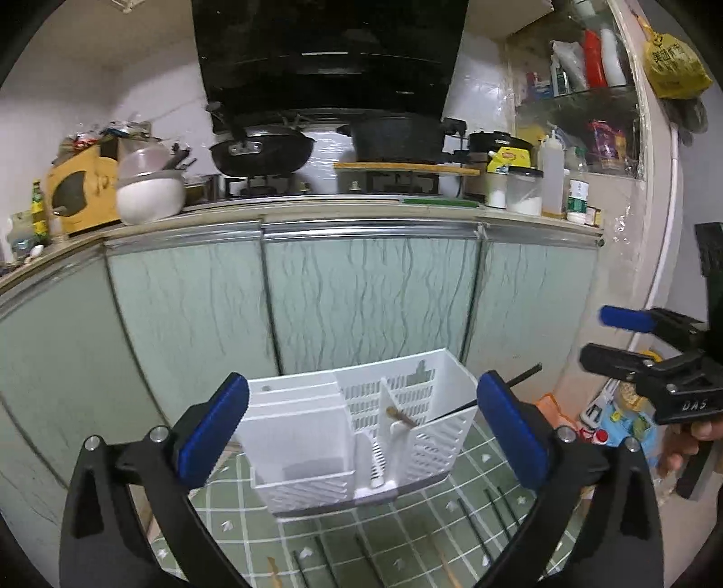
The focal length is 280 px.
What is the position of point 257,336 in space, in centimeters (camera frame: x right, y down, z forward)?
(-23.3, 8.3, 59.2)

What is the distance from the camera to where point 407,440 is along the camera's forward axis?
23.9cm

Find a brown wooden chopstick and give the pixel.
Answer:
[401, 417]

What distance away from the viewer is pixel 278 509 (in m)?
0.239

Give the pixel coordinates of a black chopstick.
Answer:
(518, 377)

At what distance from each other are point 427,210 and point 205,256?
0.462m

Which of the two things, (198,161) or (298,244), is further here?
(198,161)

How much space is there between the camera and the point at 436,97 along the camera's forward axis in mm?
788

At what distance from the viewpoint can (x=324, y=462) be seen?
242mm

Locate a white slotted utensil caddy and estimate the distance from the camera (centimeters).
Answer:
(312, 434), 22.7 centimeters

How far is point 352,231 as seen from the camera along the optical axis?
52.2cm

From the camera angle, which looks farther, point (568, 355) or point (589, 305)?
point (568, 355)

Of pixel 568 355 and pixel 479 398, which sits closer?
pixel 479 398

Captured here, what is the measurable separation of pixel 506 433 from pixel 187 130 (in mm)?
1326

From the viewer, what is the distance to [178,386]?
63.5cm

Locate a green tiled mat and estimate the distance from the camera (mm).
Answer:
(406, 533), 247 mm

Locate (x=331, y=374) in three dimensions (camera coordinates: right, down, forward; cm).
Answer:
(-2.9, 7.5, 27.2)

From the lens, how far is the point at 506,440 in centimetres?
7.8

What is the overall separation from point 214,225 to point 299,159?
367 mm

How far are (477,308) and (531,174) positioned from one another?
14.52 inches

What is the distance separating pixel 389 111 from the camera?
854mm
